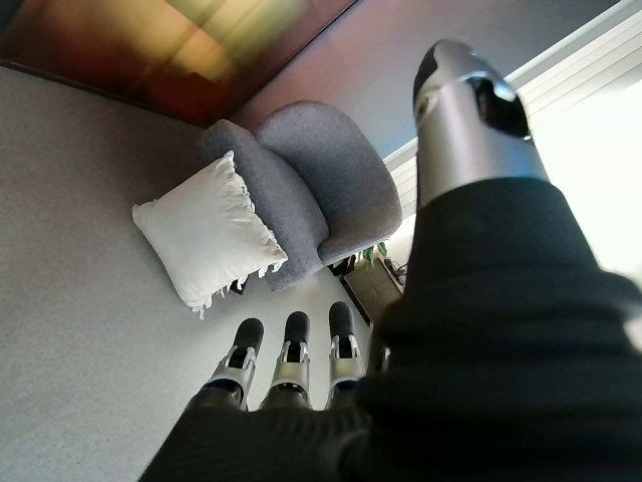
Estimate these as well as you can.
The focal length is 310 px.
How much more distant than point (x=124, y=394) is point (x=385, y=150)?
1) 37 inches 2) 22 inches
1)
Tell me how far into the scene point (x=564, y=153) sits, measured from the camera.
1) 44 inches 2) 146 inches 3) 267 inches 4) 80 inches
4)
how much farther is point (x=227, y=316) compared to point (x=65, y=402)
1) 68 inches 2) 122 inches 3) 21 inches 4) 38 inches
3)
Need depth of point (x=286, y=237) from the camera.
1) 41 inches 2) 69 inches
1)
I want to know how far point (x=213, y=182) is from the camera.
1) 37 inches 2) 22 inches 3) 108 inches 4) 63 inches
1)
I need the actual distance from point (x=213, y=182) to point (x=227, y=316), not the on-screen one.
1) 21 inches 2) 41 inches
1)
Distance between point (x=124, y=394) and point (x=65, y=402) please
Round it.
5 inches.
